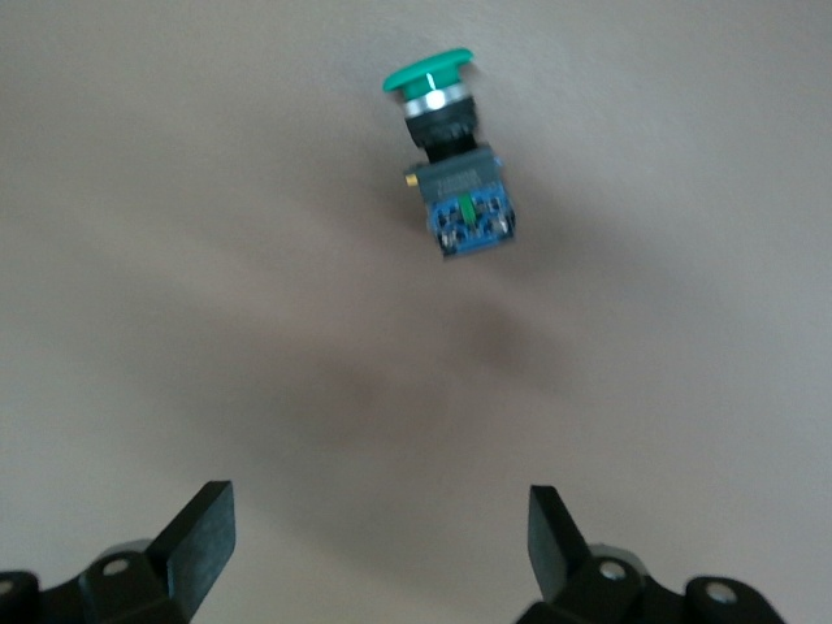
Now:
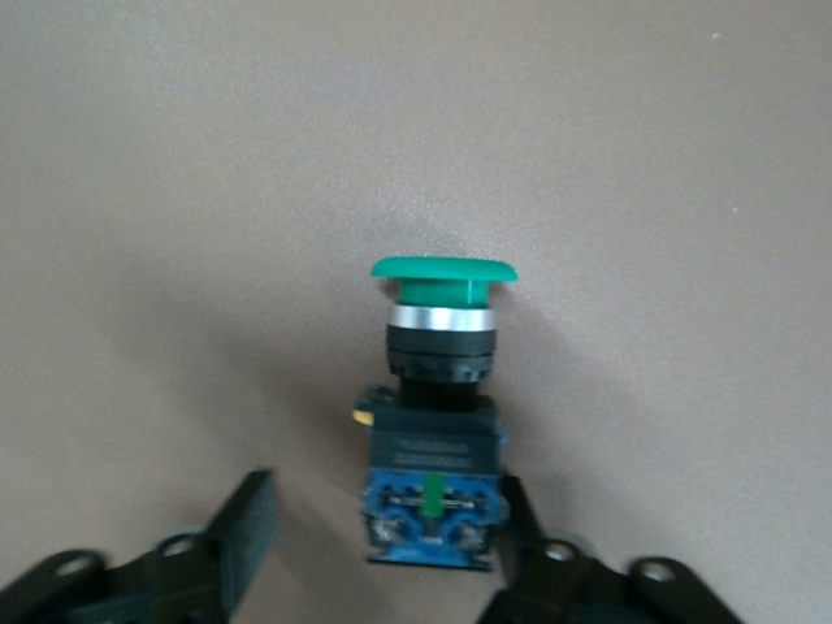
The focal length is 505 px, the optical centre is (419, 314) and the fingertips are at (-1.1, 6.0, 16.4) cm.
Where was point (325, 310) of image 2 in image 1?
[354, 116]
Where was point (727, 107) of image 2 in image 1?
out of view
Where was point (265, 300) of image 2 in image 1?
[314, 120]
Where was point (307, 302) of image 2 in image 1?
[341, 114]
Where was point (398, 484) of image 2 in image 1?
[445, 208]
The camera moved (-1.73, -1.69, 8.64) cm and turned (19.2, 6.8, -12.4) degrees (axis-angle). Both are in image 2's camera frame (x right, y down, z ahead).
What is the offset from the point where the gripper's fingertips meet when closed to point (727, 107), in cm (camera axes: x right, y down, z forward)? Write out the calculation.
Match in image 1: out of view, so can't triangulate
Depth ≈ 14.8 cm
Right of the camera ≈ 9.2 cm
Down from the camera ≈ -6.1 cm
Offset = (right, down, depth) − fingertips = (9.2, -6.1, 14.8) − (-1.1, 6.0, 16.4) = (10.3, -12.1, -1.6) cm
Between the fingers? no
